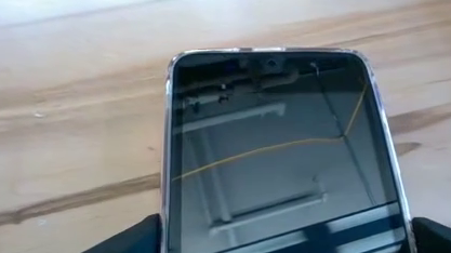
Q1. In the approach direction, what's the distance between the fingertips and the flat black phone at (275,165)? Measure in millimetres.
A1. 15 millimetres

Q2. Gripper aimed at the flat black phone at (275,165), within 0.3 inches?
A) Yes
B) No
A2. B) No

